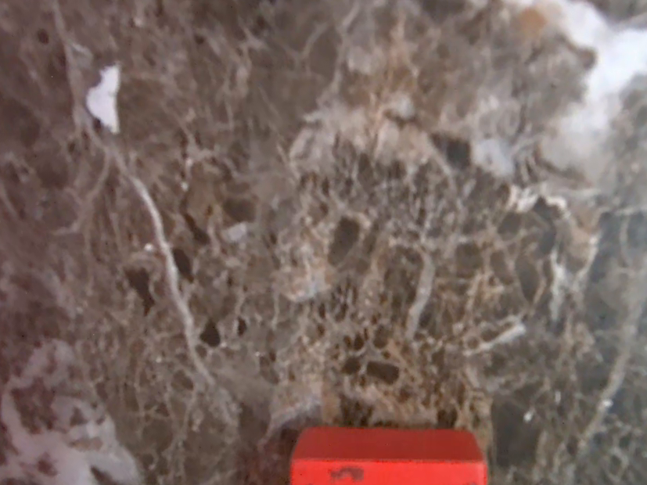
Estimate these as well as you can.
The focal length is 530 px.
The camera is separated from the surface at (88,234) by 98 mm.
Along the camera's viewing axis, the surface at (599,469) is 86 mm out.
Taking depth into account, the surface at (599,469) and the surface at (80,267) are 99 mm apart.
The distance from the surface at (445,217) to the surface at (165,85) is 49 mm.
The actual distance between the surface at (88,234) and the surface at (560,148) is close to 81 mm.
